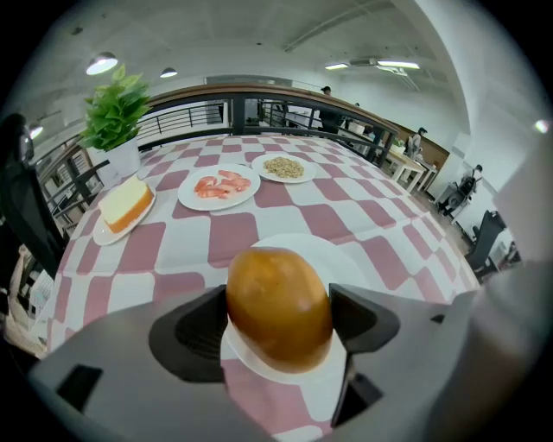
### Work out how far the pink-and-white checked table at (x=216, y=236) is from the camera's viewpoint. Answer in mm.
163 millimeters

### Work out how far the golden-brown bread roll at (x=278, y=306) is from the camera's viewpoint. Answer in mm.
72 millimeters

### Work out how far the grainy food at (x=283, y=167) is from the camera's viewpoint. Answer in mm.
286 millimeters

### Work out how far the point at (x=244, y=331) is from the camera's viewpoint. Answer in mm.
76 millimeters

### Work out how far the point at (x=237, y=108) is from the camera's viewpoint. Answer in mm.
514 millimeters

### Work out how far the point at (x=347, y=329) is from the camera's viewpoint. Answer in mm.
71 millimeters

